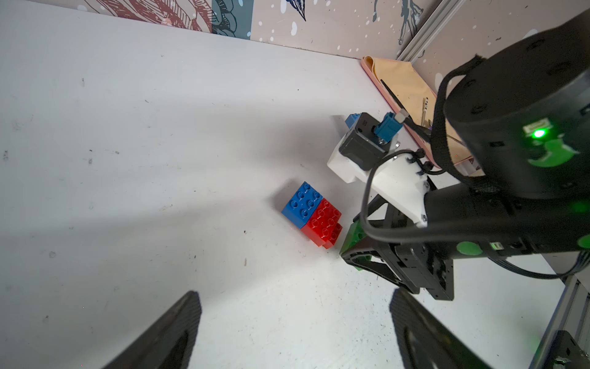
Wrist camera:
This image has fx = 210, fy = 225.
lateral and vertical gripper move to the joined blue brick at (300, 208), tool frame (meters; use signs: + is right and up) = (0.008, -0.059)
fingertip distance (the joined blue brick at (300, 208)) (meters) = 0.166
